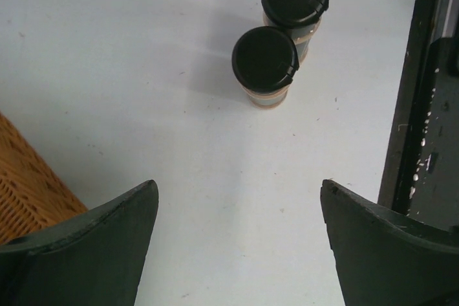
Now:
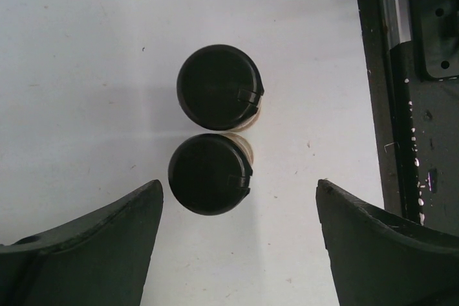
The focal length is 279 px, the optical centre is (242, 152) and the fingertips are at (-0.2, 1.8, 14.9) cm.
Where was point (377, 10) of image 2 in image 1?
[431, 7]
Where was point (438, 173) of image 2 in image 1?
[438, 157]
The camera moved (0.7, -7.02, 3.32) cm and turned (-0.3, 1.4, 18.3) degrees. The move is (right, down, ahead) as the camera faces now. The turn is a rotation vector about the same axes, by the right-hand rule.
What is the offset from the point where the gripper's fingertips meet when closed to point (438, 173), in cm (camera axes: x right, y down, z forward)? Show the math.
Same point in image 1: (438, 157)
Lens distortion: small
With the camera's turn undone = (438, 157) rotated by (0.3, -1.4, -18.3) degrees = (420, 96)
Shift in y = 96 - 173 = -77 px
Pixels from centre = 96 - 152 = -56 px
Depth = (focal length * move down - pixels from centre * move ahead) / shift = (279 * (-7.02) - (-56) * 3.32) / (-77) = (-1958.58 - (-185.92)) / (-77) = -1772.66 / (-77) = 23.0 cm
Right of the camera ~ 16.4 cm
Down from the camera ~ 1.7 cm
From the fingertips = (right, down, depth) - fingertips = (16.4, 1.7, 23.0) - (-0.2, 1.8, 14.9) = (16.6, -0.1, 8.1) cm
Is that point where the fingertips would close? no
